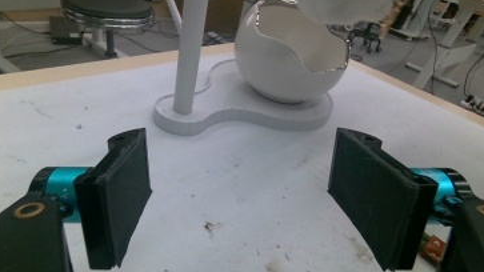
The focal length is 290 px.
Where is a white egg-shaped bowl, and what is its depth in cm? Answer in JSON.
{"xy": [292, 55], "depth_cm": 29.0}
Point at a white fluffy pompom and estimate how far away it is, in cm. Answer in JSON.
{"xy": [330, 11], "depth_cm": 26.7}
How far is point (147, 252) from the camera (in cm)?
18.3
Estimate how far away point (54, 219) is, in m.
0.063
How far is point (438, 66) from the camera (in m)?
2.426
